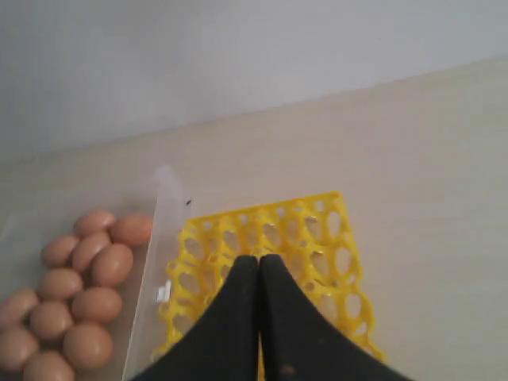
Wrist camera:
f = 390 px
Which way must you shift to be aligned with the eggs located at column 95, row 305: left or right?
left
How far across, left or right, is the yellow tray located at column 325, row 231 from the jaws (millimetres)?
right: 80
For this image, determine the depth of the eggs located at column 95, row 305. Give it in millimetres.
415
Report the depth value at the yellow tray located at column 325, row 231. Give it in millimetres.
419
According to the camera on the gripper, do we move up or down to point at the eggs located at column 95, row 305?
down
